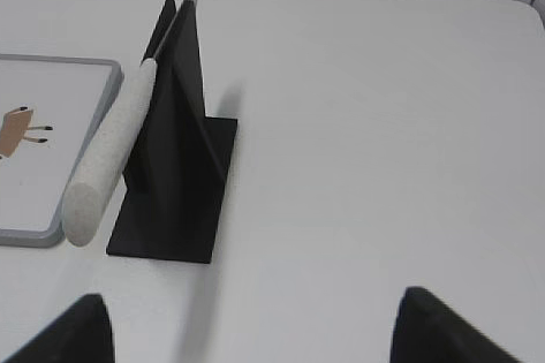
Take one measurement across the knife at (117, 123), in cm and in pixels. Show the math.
Physical span ≈ 2.0 cm
Edge pixels: (104, 117), (138, 133)
Span in the image = sqrt((138 - 104)^2 + (133 - 117)^2) = 38 px
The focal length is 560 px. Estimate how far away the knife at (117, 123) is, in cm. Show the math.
Depth = focal length * physical span / span in the image = 560 * 2.0 / 38 = 29.5 cm
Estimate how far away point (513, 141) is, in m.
0.494
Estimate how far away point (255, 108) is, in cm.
52.1
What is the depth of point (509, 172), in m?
0.472
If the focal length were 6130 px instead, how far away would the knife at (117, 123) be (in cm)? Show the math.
Depth = focal length * physical span / span in the image = 6130 * 2.0 / 38 = 322.6 cm
